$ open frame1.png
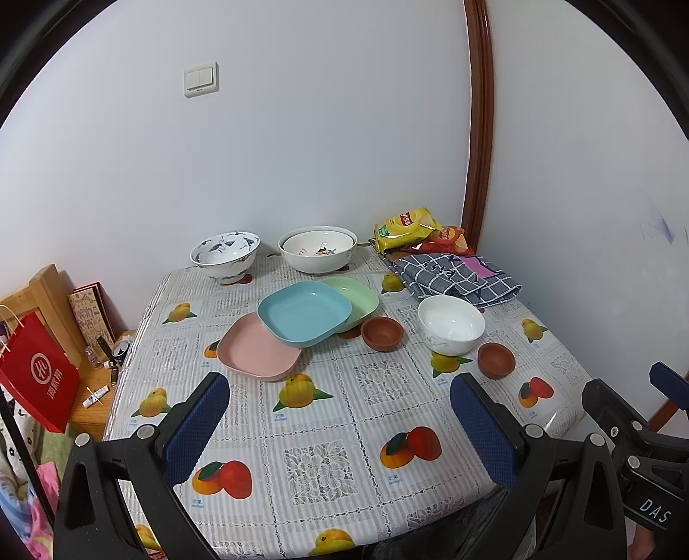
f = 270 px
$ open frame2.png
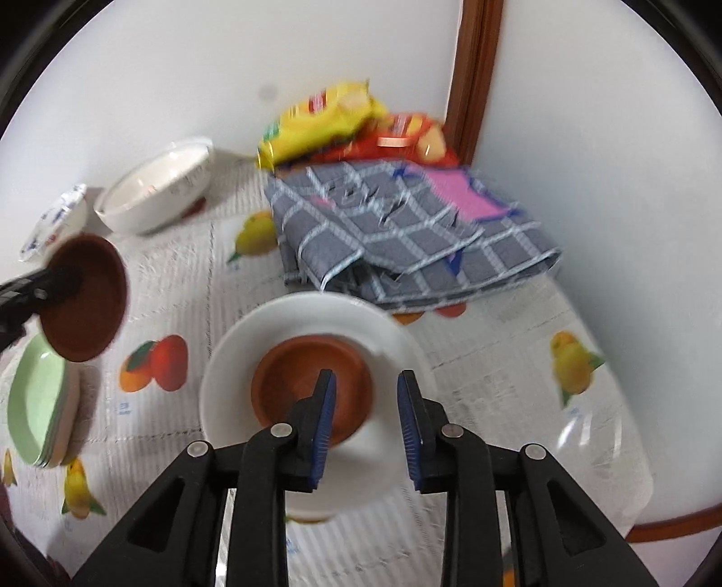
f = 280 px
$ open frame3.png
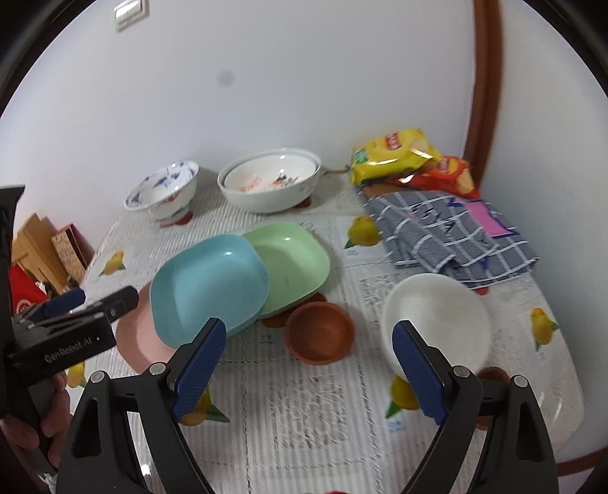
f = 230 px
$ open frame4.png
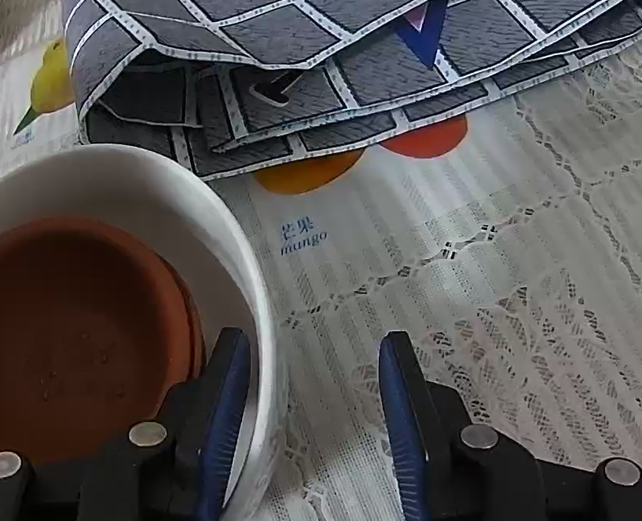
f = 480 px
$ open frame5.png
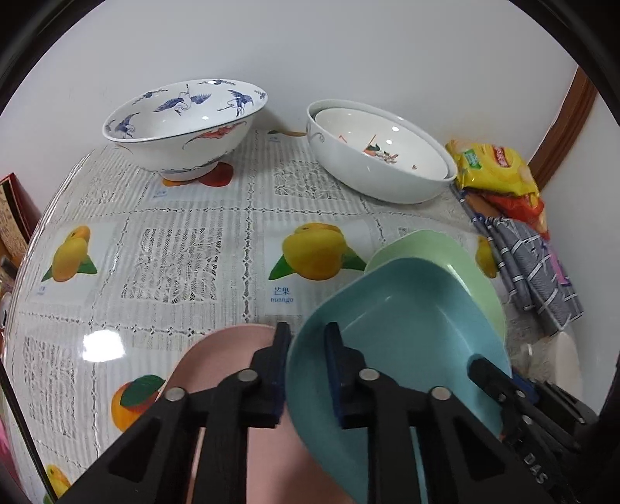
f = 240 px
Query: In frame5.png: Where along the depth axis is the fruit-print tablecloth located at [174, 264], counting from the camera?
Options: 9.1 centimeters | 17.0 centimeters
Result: 17.0 centimeters
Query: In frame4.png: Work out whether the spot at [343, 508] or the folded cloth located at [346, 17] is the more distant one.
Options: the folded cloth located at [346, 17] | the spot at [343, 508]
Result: the folded cloth located at [346, 17]
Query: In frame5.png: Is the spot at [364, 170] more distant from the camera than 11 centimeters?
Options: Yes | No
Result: Yes
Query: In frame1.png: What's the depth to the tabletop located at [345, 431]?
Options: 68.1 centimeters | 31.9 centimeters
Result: 31.9 centimeters
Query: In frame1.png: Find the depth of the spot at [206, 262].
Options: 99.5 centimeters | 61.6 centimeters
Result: 61.6 centimeters
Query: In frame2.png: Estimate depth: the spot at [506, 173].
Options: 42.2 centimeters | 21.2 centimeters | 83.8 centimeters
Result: 42.2 centimeters
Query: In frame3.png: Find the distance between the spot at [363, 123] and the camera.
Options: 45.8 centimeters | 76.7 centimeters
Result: 45.8 centimeters
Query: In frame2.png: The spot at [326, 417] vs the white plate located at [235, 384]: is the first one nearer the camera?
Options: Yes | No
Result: Yes
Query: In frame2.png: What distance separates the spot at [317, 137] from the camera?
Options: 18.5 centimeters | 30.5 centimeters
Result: 30.5 centimeters
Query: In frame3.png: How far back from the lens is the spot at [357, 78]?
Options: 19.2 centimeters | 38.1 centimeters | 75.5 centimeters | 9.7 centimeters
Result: 38.1 centimeters
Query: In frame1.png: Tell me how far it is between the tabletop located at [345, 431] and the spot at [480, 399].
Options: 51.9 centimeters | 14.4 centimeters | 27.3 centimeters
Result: 27.3 centimeters
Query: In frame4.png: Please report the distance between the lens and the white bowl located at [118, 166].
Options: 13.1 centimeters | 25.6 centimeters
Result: 13.1 centimeters
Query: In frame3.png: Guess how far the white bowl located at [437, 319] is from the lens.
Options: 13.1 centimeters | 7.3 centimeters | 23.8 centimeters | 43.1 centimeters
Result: 23.8 centimeters
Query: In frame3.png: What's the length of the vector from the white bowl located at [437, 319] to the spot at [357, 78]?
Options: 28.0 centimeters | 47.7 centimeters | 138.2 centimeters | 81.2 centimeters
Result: 47.7 centimeters
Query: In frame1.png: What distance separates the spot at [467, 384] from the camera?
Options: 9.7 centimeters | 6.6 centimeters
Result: 9.7 centimeters
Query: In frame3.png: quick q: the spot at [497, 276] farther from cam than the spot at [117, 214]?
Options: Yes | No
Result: No
